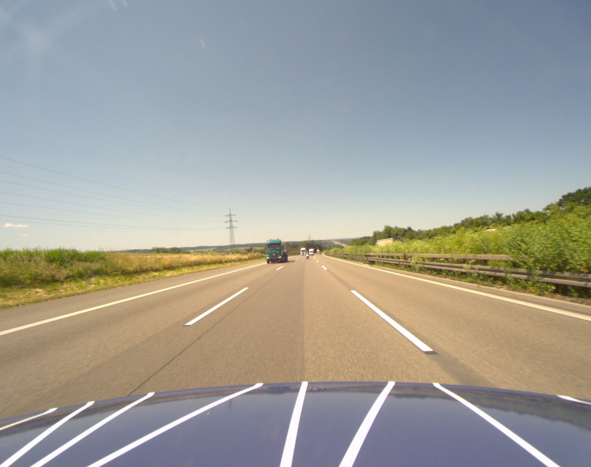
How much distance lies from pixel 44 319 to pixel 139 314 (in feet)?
8.93

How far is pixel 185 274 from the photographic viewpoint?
2253cm

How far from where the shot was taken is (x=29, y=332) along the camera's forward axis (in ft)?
20.4

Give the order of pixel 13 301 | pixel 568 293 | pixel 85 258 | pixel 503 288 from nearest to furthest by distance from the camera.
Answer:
pixel 568 293 < pixel 503 288 < pixel 13 301 < pixel 85 258

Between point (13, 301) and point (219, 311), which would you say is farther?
point (13, 301)

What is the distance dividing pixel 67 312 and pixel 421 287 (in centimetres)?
1286

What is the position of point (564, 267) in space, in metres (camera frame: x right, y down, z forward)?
(6.78, 0.87, 6.11)

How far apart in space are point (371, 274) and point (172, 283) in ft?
41.7

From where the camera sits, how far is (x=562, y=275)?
6404 mm

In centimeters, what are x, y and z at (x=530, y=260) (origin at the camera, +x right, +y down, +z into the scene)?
(684, 78, 711)

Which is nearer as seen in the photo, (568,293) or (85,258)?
(568,293)

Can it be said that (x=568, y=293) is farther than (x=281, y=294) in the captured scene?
No

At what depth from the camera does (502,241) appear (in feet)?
28.6

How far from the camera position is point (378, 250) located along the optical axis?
92.8ft

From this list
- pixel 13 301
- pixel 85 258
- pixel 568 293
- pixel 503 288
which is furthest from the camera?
pixel 85 258

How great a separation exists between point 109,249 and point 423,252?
23.9 m

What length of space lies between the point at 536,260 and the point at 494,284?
7.46ft

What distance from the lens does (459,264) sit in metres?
11.4

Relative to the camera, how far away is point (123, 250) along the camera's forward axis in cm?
2190

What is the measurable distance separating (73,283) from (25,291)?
2.41 metres

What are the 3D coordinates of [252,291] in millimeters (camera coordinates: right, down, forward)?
(-1885, 2562, 11235)

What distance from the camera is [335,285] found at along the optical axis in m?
11.8

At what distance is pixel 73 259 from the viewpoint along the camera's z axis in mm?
17616
